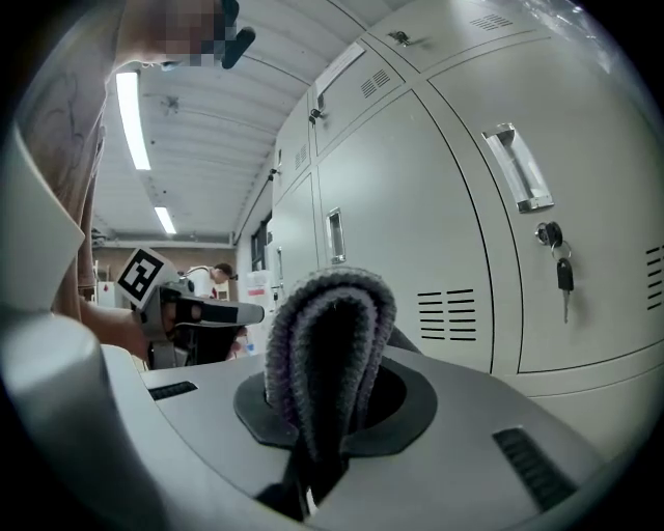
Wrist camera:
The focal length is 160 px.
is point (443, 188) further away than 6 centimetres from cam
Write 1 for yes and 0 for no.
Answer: 1
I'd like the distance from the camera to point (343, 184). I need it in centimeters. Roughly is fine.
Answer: 28
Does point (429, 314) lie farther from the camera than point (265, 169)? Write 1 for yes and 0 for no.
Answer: 0
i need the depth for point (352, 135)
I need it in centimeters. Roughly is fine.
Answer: 27
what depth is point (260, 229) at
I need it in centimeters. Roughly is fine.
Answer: 351
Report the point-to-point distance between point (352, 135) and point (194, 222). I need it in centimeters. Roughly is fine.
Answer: 459
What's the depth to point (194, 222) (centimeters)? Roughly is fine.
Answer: 302
